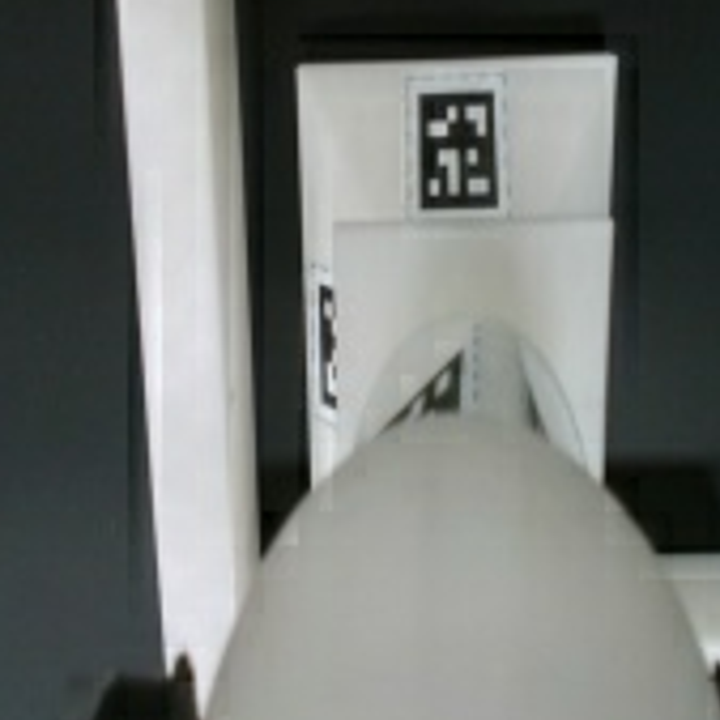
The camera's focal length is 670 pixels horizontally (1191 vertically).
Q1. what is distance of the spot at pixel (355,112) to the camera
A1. Looks like 0.182 m.

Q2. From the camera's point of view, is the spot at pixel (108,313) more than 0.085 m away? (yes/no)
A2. yes

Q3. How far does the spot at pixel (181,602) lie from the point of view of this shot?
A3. I'd say 0.187 m.

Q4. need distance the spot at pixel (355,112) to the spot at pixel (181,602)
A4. Close to 0.089 m.

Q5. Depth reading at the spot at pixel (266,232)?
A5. It's 0.198 m away.

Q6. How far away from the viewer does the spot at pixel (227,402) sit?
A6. 0.179 m from the camera.

